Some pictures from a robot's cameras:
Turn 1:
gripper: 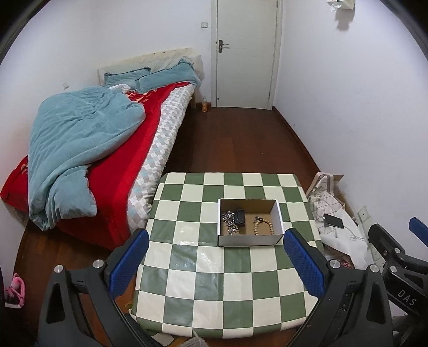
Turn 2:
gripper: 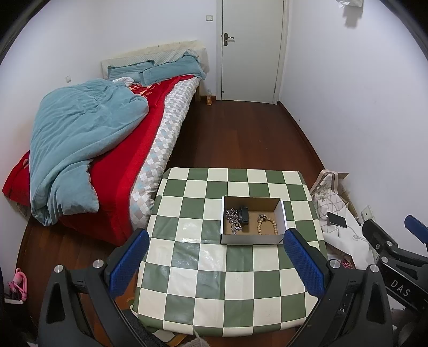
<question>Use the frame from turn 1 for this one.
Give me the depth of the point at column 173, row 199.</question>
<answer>54.9 cm from the camera.</answer>
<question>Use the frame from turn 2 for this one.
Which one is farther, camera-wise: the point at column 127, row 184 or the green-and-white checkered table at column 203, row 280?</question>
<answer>The point at column 127, row 184.</answer>
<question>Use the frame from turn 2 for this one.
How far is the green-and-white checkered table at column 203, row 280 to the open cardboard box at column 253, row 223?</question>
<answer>Somewhere around 22.2 cm.</answer>
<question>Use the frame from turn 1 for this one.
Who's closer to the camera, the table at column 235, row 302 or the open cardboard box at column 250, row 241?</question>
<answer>Looks like the table.</answer>
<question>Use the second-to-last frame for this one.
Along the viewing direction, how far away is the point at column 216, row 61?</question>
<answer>About 172.9 cm from the camera.</answer>
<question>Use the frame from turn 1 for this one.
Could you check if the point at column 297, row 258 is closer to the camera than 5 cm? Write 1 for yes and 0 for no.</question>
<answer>0</answer>
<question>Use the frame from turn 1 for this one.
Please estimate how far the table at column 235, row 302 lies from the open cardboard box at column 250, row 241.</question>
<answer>16.8 cm</answer>
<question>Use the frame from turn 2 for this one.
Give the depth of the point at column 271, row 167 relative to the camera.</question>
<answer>Roughly 126.5 cm from the viewpoint.</answer>
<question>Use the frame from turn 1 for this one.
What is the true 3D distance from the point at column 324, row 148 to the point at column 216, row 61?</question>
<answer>Around 168.1 cm, point to point.</answer>
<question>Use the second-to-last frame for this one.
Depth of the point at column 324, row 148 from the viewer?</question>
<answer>Close to 111.1 cm.</answer>
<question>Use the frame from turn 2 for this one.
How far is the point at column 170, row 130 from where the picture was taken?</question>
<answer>The depth is 82.6 cm.</answer>
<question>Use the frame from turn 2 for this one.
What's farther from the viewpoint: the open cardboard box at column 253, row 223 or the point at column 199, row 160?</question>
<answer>The point at column 199, row 160, it's more distant.</answer>
